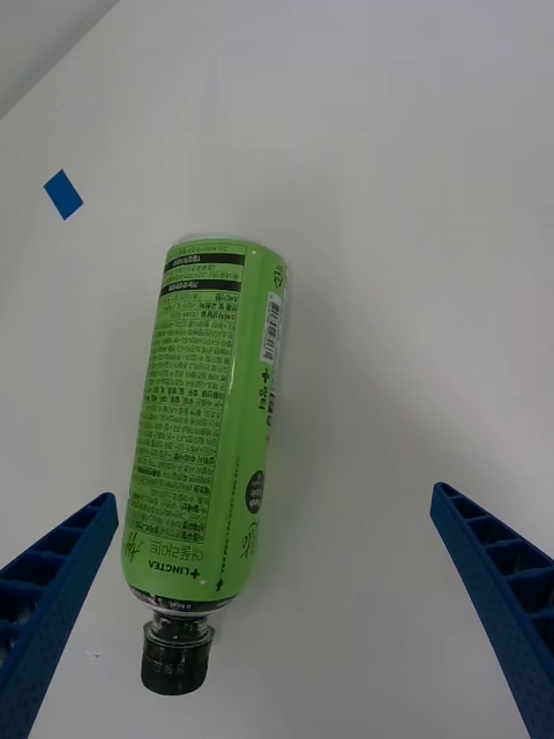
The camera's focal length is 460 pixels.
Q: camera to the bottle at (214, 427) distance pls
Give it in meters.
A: ~0.194 meters
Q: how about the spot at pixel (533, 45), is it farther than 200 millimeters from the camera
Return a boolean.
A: true
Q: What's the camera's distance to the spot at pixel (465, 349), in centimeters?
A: ~22.8 centimeters
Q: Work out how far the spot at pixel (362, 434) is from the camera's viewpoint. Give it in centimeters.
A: ~23.4 centimeters
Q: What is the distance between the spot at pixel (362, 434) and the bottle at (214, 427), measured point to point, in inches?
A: ~3.3 inches
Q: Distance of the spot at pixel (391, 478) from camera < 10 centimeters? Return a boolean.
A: false
